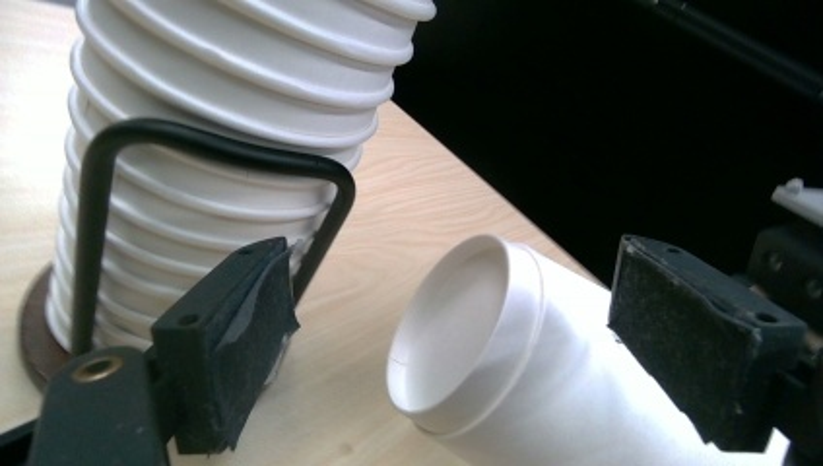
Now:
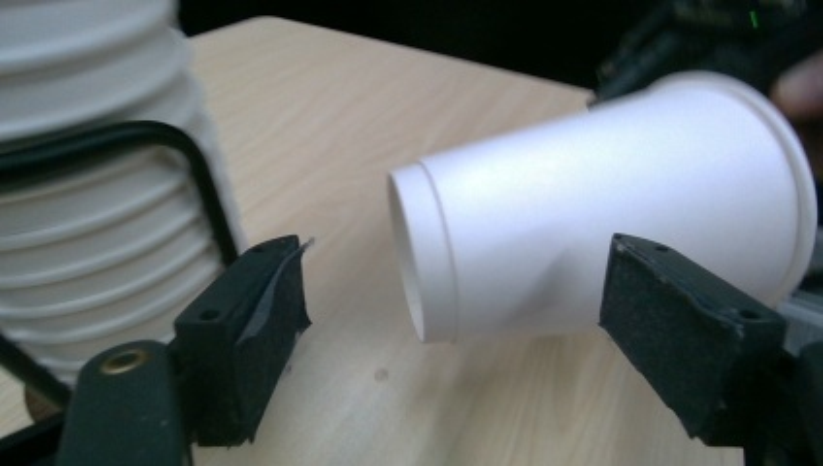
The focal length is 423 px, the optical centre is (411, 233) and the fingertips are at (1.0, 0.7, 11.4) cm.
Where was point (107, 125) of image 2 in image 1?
[312, 154]
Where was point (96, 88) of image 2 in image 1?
[322, 126]
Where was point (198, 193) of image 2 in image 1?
[320, 224]
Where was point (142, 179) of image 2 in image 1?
[296, 198]
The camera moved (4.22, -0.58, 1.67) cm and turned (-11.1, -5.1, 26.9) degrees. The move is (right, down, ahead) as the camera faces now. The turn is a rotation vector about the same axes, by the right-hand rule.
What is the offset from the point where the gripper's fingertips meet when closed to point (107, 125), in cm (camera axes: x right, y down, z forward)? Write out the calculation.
In image 1: (312, 154)
Lens distortion: small
Corrected for the turn = (312, 154) rotated by (11.1, 5.1, -26.9) degrees = (302, 118)
Shift in x = 302 - 107 = 195 px
Pixels from centre = 302 - 411 = -109 px
Depth = (focal length × move right - pixels from centre × move ahead) / shift = (423 × 4.22 - (-109) × 1.67) / 195 = (1785.06 - (-182.03)) / 195 = 1967.09 / 195 = 10.1 cm
Right of the camera = (x - centre x) × depth / focal length = (107 - 411) × 10.1 / 423 = -7.3 cm
Down from the camera = (y - centre y) × depth / focal length = (125 - 233) × 10.1 / 423 = -2.6 cm
From the fingertips = (right, down, depth) - fingertips = (-7.3, -2.6, 10.1) - (1.0, 0.7, 11.4) = (-8.3, -3.3, -1.3) cm
Is that point where the fingertips would close? no
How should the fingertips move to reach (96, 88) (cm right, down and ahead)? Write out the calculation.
In image 1: (322, 126)
Lens distortion: small
Corrected for the turn = (322, 126) rotated by (11.1, 5.1, -26.9) degrees = (296, 86)
Shift in x = 296 - 96 = 200 px
Pixels from centre = 296 - 411 = -115 px
Depth = (focal length × move right - pixels from centre × move ahead) / shift = (423 × 4.22 - (-115) × 1.67) / 200 = (1785.06 - (-192.05)) / 200 = 1977.11 / 200 = 9.9 cm
Right of the camera = (x - centre x) × depth / focal length = (96 - 411) × 9.9 / 423 = -7.4 cm
Down from the camera = (y - centre y) × depth / focal length = (88 - 233) × 9.9 / 423 = -3.4 cm
From the fingertips = (right, down, depth) - fingertips = (-7.4, -3.4, 9.9) - (1.0, 0.7, 11.4) = (-8.4, -4.1, -1.5) cm
Is that point where the fingertips would close? no
